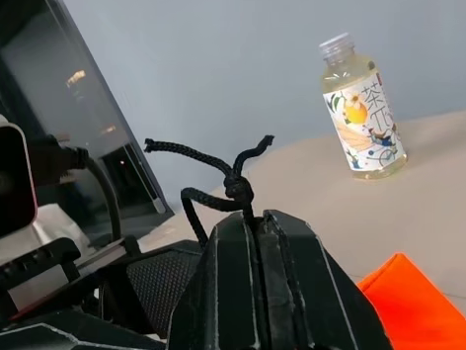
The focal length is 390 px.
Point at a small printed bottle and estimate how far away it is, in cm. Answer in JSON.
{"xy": [354, 97], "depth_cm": 44.1}
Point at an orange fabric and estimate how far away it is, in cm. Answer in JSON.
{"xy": [423, 328], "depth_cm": 19.5}
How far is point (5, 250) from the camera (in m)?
0.145
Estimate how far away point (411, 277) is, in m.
0.207
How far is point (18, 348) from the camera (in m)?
0.097
